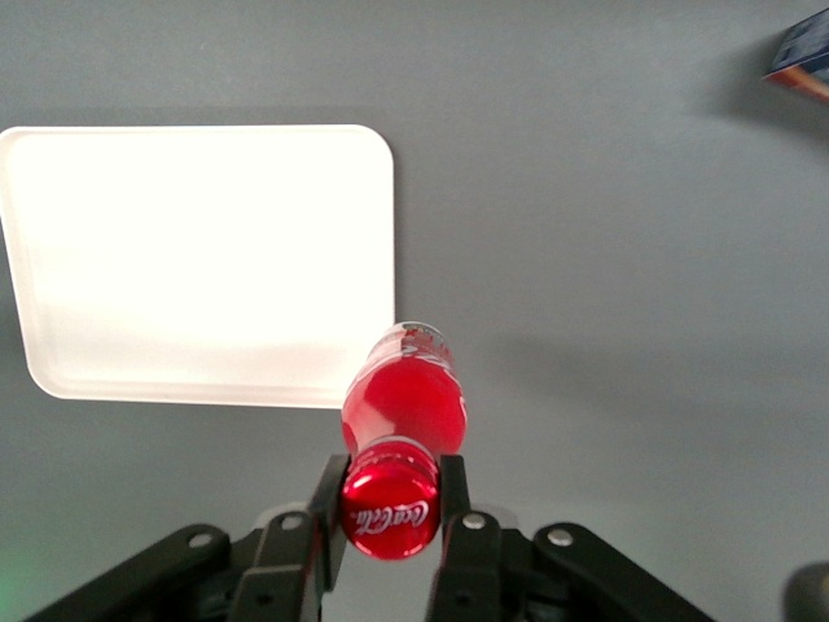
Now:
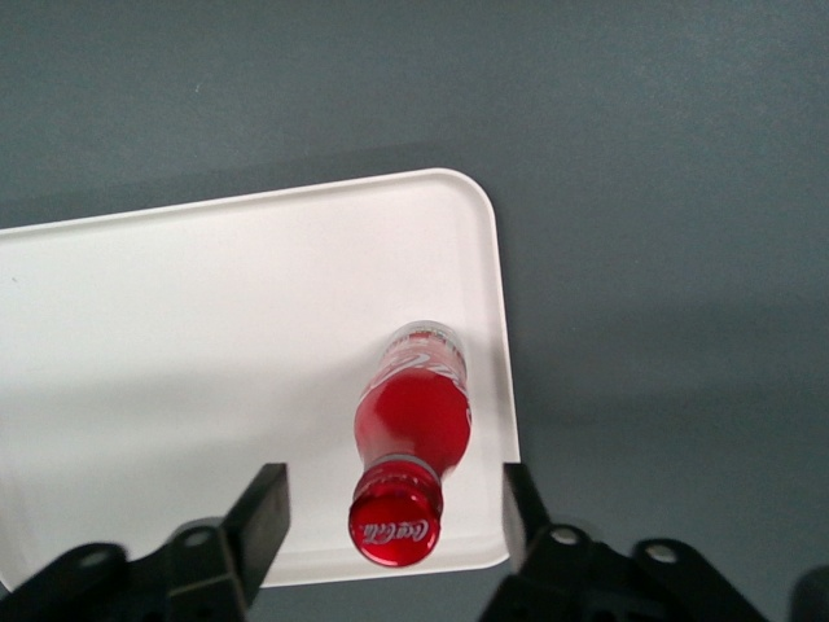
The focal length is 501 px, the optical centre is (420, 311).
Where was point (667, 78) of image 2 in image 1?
[521, 85]
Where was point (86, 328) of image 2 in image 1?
[105, 205]
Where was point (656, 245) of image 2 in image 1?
[501, 200]
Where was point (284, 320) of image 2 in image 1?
[243, 218]
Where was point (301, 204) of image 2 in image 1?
[263, 138]
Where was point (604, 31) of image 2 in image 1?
[481, 47]
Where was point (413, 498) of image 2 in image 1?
moved
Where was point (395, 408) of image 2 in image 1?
moved
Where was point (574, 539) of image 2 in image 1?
on the gripper
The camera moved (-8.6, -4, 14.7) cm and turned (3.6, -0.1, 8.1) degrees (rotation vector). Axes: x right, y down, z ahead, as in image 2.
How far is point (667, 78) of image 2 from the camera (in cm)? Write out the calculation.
Same point in image 1: (521, 85)
Lens distortion: small
Corrected for the turn = (521, 85) rotated by (-3.6, 0.1, -8.1) degrees = (489, 110)
Parallax in x = 489 − 667 = -178 px
Pixels from centre = 489 − 420 = 69 px
Depth = (focal length × move right − pixels from centre × move ahead) / parallax = (501 × (-8.6) − 69 × 14.7) / (-178) = (-4308.6 − 1014.3) / (-178) = -5322.9 / (-178) = 29.9 cm
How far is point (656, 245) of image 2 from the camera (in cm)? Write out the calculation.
Same point in image 1: (501, 200)
Lens distortion: small
Corrected for the turn = (501, 200) rotated by (-3.6, 0.1, -8.1) degrees = (487, 222)
Parallax in x = 487 − 656 = -169 px
Pixels from centre = 487 − 420 = 67 px
Depth = (focal length × move right − pixels from centre × move ahead) / parallax = (501 × (-8.6) − 67 × 14.7) / (-169) = (-4308.6 − 984.9) / (-169) = -5293.5 / (-169) = 31.3 cm
